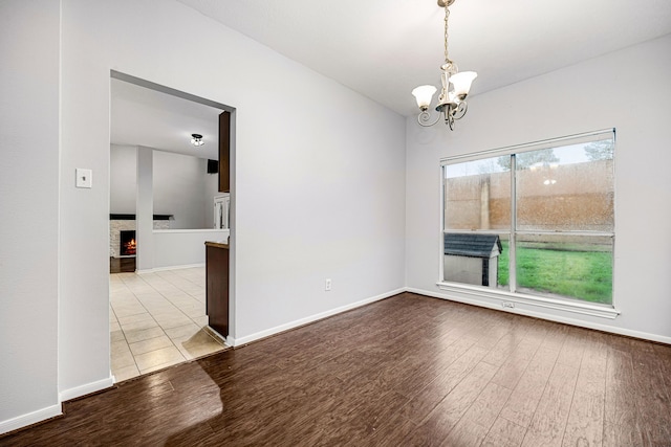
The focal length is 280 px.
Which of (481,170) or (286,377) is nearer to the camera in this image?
(286,377)

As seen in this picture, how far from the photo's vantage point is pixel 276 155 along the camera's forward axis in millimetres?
2826

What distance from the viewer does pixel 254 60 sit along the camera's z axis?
2664mm

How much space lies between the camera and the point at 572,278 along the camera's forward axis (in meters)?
3.21

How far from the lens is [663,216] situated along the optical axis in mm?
2615

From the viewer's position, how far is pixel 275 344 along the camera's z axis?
2582 mm

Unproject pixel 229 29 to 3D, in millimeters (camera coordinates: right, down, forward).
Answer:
(-946, -1725, 2482)

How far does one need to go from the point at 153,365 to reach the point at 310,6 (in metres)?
3.12

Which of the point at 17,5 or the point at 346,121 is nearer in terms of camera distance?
the point at 17,5

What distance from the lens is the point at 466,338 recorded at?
275 cm

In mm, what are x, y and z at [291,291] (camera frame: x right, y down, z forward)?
(-467, 732, 2998)

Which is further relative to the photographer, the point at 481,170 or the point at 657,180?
the point at 481,170

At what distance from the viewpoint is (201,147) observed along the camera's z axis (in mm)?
6379

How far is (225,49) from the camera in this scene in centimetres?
247

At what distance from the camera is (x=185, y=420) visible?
1.59m

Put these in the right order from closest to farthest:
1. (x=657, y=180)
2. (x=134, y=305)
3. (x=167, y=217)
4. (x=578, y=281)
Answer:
(x=657, y=180) < (x=578, y=281) < (x=134, y=305) < (x=167, y=217)

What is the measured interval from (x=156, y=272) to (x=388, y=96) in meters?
6.00

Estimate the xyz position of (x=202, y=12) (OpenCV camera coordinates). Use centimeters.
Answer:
(-109, -174, 230)

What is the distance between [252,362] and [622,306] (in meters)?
3.62

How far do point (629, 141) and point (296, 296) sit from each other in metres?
3.73

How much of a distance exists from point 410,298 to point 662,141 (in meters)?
3.11

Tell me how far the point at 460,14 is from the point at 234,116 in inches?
82.8

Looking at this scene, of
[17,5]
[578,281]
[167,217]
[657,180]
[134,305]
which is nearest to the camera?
[17,5]
